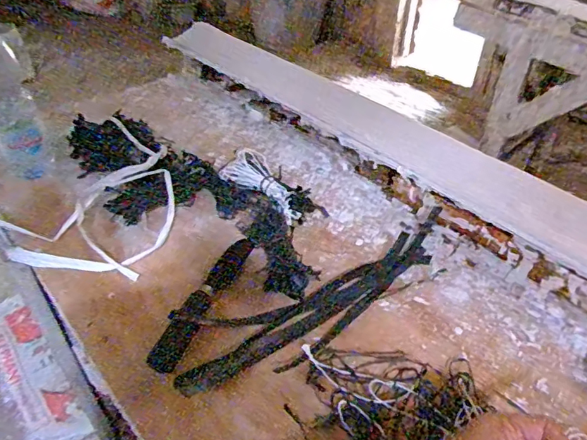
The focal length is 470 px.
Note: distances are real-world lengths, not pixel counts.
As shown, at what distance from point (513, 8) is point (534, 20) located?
0.215 ft

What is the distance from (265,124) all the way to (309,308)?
42.8 cm

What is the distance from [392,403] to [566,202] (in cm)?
34.5

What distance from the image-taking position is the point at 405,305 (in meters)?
0.547

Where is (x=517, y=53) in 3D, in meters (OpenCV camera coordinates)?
(0.662, -0.492, 1.361)

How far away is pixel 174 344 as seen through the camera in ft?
1.558

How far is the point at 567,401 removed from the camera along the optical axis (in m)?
0.455

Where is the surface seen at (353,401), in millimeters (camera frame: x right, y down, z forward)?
(58, 174, 448)

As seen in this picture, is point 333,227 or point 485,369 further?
point 333,227

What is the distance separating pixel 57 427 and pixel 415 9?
2.504 m

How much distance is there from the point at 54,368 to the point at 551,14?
163.1 centimetres

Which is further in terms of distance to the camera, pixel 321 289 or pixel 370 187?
pixel 370 187

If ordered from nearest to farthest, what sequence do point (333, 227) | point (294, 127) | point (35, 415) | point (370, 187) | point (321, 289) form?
point (321, 289) < point (333, 227) < point (370, 187) < point (294, 127) < point (35, 415)

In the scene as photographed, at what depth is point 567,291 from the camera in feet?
1.782

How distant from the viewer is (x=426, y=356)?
19.48 inches

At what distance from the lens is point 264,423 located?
0.439 m

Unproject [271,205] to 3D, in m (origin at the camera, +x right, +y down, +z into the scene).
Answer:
(-0.029, -0.019, 0.615)

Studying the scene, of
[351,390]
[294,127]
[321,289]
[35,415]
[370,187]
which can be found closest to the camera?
[351,390]

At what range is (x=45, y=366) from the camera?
49.87 inches

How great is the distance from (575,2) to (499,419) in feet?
4.198

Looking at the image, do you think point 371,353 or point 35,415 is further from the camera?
point 35,415

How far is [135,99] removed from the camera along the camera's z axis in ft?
2.831

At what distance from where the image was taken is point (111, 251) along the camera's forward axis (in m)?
0.612
